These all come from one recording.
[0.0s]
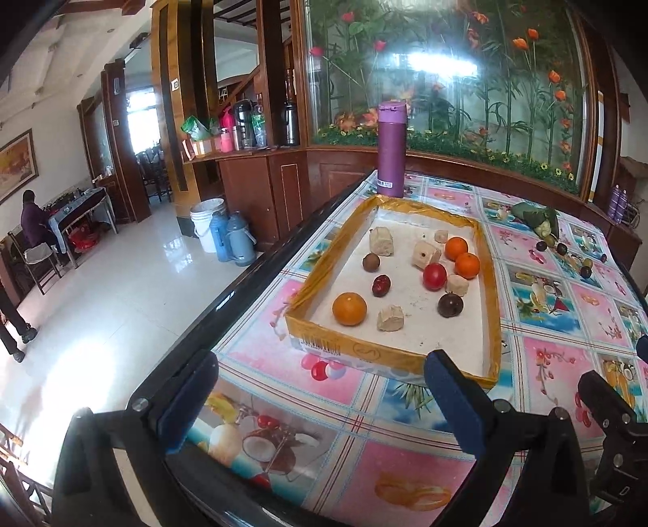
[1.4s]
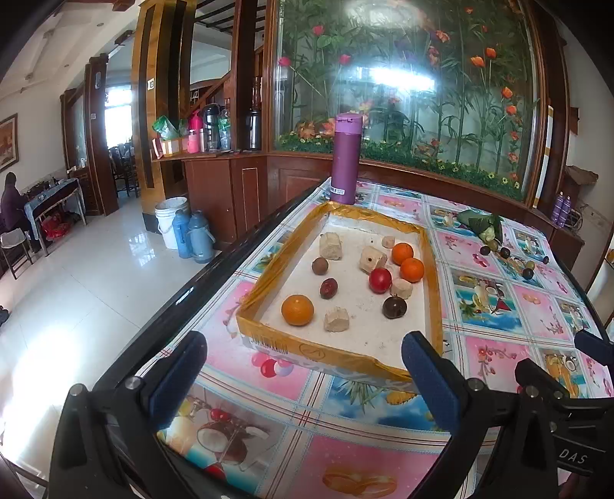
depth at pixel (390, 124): 1142mm
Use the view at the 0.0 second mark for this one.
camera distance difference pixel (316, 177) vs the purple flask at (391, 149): 1008mm
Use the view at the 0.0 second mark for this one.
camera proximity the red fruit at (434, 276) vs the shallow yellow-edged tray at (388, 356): the shallow yellow-edged tray
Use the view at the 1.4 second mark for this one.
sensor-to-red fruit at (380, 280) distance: 276mm
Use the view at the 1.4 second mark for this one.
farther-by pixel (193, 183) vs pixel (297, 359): 1300mm
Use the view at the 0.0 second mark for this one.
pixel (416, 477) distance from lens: 119mm
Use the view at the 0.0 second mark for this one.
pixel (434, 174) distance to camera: 1166mm
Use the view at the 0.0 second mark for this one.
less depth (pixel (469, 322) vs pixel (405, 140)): pixel (469, 322)
